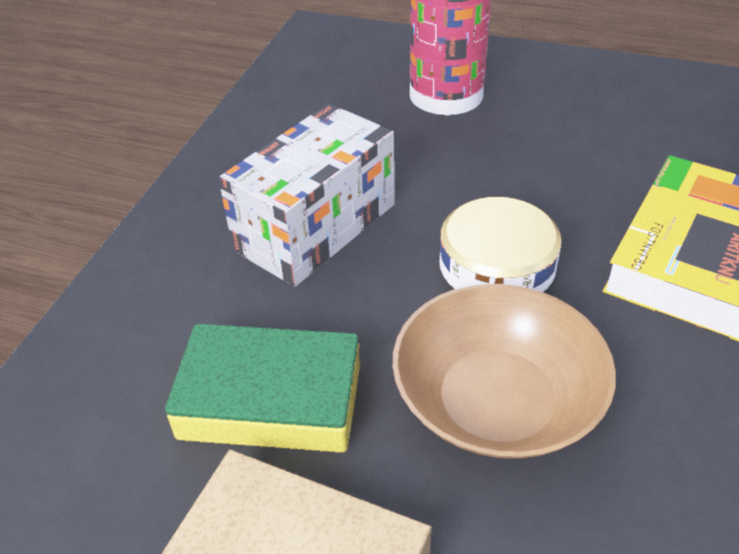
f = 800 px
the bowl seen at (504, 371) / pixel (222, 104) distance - 401 mm
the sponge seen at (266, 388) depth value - 477 mm
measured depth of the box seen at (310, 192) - 545 mm
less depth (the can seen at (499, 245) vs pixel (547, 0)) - The can seen at (499, 245)
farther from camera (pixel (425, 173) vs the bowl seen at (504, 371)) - Pixel (425, 173)
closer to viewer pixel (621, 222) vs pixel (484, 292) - Pixel (484, 292)
